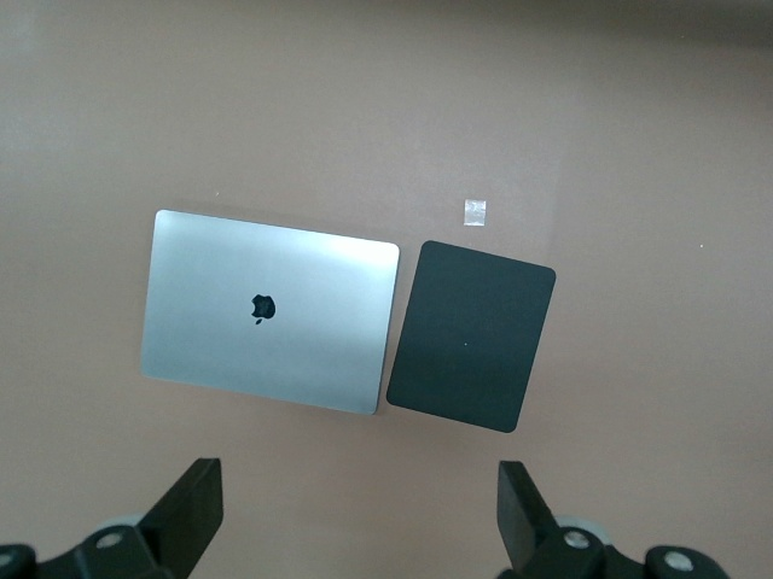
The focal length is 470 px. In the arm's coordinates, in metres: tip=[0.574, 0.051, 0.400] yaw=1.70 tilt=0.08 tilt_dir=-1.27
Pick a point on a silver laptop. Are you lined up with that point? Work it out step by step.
Silver laptop: pixel (263, 310)
Spot straight below the gripper: (409, 312)
Error right in the picture ≈ -0.176 m
Error up in the picture ≈ 0.004 m
Picture right, in the arm's axes = (cos(yaw), sin(yaw)) = (cos(1.70), sin(1.70)) = (-0.129, 0.992)
Picture up, in the arm's axes = (-sin(yaw), cos(yaw)) = (-0.992, -0.129)
Move = error right · picture right + error up · picture up = -0.176 · (-0.129, 0.992) + 0.004 · (-0.992, -0.129) = (0.019, -0.175) m
Goal = tip + move = (0.574, 0.051) + (0.019, -0.175) = (0.593, -0.124) m
Length of the move = √(0.019² + (-0.175)²) = 0.176 m
Lined up (within 0.02 m)? 0.176 ≥ 0.02, so no
